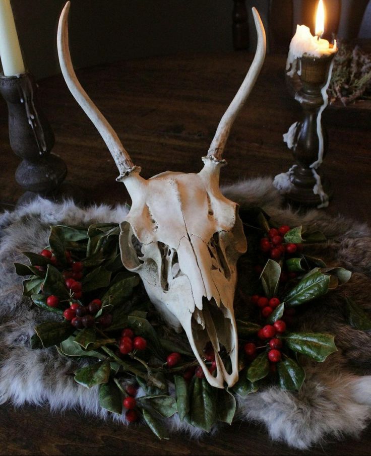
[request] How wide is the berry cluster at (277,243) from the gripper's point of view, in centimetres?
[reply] 4.1 cm
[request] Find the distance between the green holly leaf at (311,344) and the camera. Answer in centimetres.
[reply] 74.6 cm
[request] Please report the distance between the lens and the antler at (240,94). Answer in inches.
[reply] 33.6 in
